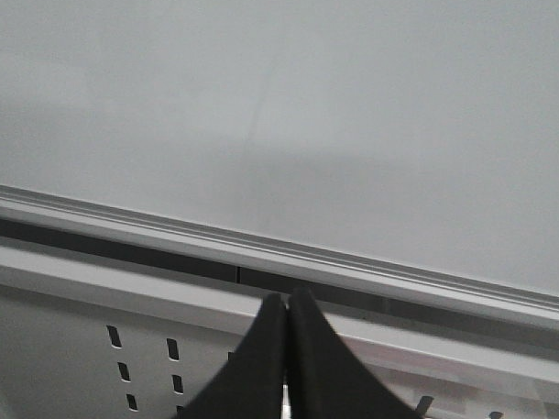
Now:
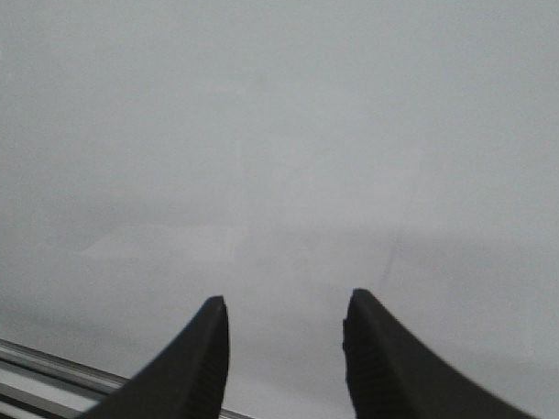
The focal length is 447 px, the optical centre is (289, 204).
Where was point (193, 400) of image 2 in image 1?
on the gripper
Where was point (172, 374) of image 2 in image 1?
on the gripper
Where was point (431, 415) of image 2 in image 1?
on the gripper
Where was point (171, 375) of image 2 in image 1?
on the gripper
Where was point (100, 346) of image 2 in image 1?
out of view
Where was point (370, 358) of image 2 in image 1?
on the gripper
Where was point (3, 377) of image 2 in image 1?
out of view
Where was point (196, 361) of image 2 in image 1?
on the gripper
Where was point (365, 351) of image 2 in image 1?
on the gripper
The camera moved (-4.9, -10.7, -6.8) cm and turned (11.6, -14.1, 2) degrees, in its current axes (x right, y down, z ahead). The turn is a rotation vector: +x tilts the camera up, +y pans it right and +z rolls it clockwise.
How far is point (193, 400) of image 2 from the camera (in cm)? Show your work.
In image 1: it moves with the camera, so can't triangulate
Depth ≈ 7.7 cm
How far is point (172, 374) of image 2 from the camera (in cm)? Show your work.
In image 1: it moves with the camera, so can't triangulate
Depth ≈ 7.7 cm
